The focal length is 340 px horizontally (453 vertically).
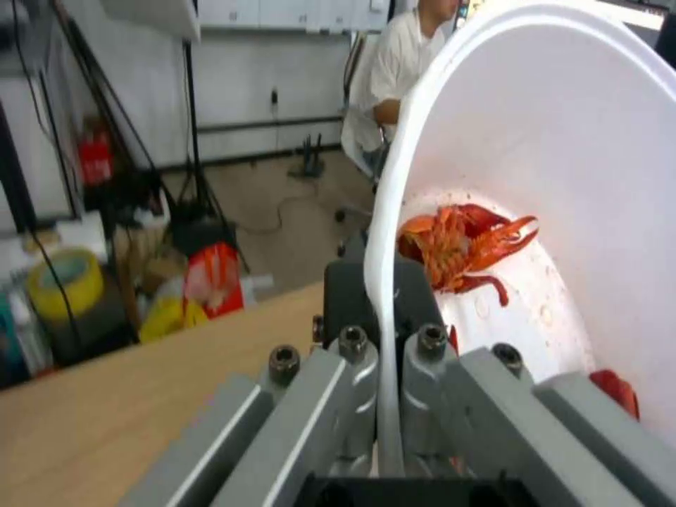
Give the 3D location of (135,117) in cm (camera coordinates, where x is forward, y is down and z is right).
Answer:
(235.7, -72.3, -140.7)

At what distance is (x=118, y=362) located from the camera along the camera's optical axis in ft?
1.662

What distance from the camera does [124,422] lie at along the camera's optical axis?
44.7cm

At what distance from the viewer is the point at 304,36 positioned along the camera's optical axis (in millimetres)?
2749

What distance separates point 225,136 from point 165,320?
1.751 metres

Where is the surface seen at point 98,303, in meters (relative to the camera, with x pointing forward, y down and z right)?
(0.738, 0.078, -0.521)

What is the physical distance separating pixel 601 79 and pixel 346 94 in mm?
1916

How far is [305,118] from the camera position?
3.040 meters

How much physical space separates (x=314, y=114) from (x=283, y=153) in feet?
1.277

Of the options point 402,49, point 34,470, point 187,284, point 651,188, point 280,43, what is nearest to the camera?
point 651,188

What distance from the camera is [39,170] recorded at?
49.14 inches

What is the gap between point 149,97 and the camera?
2.357 m

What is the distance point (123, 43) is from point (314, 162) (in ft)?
4.969

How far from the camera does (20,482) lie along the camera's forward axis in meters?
0.386

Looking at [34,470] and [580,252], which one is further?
[34,470]

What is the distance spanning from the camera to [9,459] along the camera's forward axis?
1.312ft

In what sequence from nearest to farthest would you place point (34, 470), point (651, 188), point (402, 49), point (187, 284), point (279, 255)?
point (651, 188) → point (34, 470) → point (187, 284) → point (402, 49) → point (279, 255)

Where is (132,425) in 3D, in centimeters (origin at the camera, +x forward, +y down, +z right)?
(44.5, 16.9, -27.0)

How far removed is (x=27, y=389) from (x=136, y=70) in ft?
7.482

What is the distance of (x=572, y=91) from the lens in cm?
18.3

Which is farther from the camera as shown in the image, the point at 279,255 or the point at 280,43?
the point at 280,43

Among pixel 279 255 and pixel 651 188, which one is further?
pixel 279 255

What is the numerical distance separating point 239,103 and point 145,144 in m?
0.718
